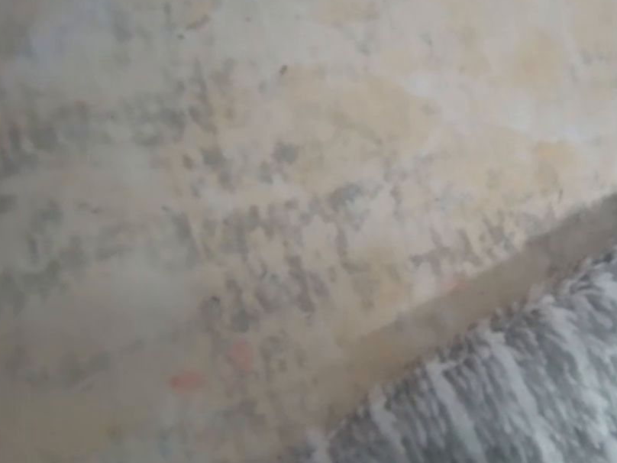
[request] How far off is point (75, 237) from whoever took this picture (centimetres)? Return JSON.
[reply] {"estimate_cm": 10.3}
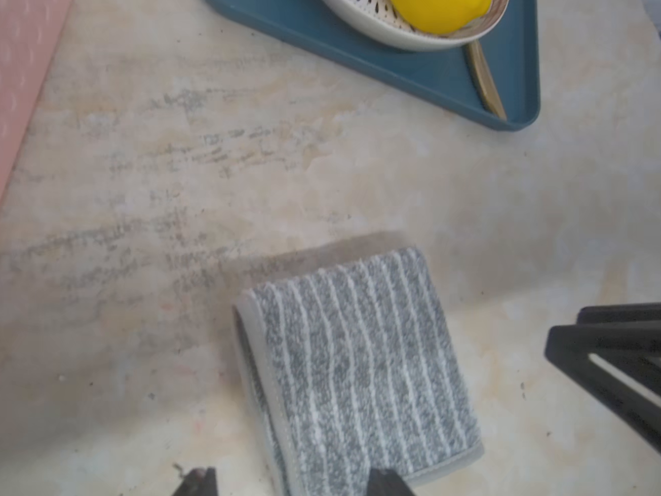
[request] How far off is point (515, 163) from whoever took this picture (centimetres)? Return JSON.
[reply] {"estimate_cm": 32.7}
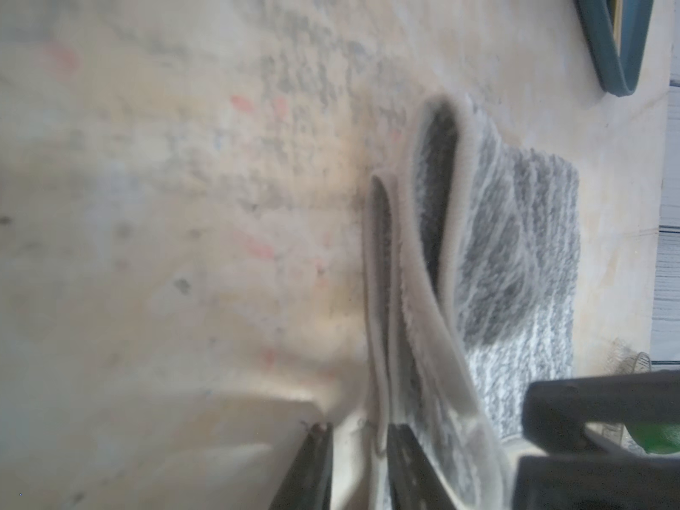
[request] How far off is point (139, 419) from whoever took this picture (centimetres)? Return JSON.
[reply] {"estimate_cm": 6.4}
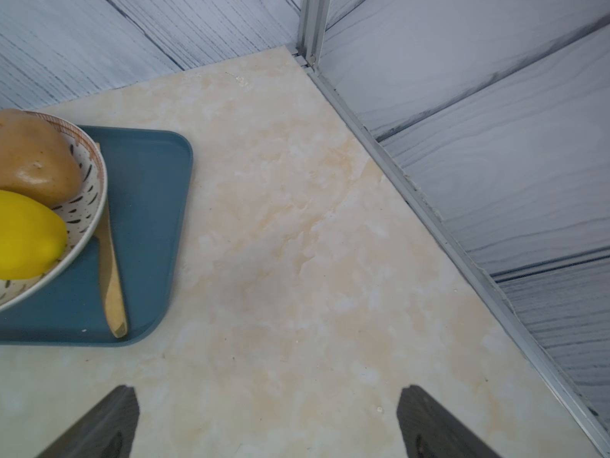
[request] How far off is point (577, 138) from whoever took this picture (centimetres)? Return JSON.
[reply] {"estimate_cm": 25.1}
